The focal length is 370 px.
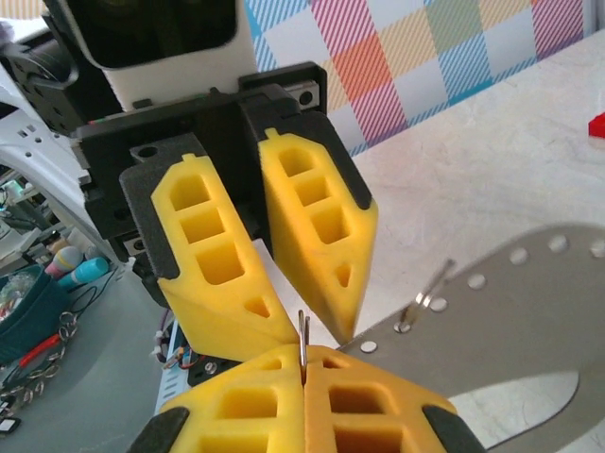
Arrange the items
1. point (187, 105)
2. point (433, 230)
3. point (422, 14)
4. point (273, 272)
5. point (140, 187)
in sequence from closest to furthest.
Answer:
point (140, 187), point (187, 105), point (433, 230), point (273, 272), point (422, 14)

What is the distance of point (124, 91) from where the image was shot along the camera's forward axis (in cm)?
12.9

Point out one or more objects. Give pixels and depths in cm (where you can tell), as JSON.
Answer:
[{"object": "small red block", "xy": [597, 125], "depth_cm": 42.7}, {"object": "thin split ring", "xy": [302, 332]}, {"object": "keyring", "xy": [418, 302]}]

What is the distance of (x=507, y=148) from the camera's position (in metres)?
0.50

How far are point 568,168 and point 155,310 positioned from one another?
60.3 cm

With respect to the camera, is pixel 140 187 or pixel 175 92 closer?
pixel 140 187

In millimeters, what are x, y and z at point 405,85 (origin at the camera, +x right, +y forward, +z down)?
(198, 684, -264)

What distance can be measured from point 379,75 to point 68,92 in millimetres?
578

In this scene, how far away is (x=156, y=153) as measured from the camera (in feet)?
0.39

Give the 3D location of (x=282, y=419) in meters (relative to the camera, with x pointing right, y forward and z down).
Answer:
(-0.003, 0.060, 0.031)

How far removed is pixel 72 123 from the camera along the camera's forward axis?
21.3cm

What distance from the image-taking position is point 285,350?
0.09 metres

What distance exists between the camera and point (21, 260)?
1163mm

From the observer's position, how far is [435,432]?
0.06m

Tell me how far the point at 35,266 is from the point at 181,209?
82.7 cm

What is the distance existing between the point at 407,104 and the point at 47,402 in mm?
778

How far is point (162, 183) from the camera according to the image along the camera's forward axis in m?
0.11
